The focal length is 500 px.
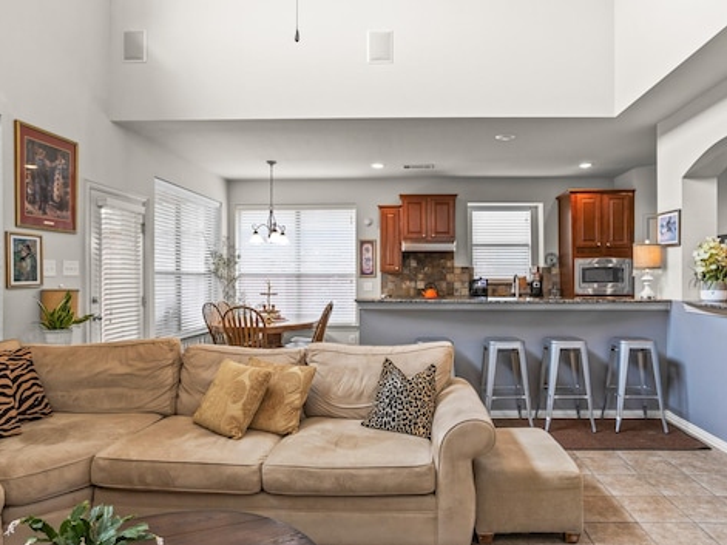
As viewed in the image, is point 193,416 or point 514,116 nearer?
point 193,416

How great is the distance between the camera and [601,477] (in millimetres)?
3005

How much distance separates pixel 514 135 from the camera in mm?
4743

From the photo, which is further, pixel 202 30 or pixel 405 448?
pixel 202 30

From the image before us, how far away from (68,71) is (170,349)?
2.46 meters

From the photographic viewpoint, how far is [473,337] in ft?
14.5

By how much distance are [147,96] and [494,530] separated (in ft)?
14.1

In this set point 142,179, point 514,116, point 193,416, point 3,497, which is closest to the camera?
point 3,497

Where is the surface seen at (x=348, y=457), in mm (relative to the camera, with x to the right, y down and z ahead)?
(-64, 846, 2266)

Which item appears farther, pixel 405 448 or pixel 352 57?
pixel 352 57

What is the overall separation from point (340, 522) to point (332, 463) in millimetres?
265

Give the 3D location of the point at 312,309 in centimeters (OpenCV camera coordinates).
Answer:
(-72, 54, 727)

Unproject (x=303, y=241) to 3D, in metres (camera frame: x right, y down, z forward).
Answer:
(-0.84, -0.44, 7.27)

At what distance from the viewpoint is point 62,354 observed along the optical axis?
10.3ft

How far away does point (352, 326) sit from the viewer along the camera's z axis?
705 centimetres

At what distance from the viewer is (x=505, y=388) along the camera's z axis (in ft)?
14.4

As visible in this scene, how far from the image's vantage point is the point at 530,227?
6840mm

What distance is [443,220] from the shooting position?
21.5ft

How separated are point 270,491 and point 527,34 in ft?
13.0

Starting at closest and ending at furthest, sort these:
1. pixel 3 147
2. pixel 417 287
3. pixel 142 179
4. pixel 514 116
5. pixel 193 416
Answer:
pixel 193 416
pixel 3 147
pixel 514 116
pixel 142 179
pixel 417 287

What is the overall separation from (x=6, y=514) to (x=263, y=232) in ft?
17.5

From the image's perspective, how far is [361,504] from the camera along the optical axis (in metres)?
2.21

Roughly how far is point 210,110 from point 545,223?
15.1 ft
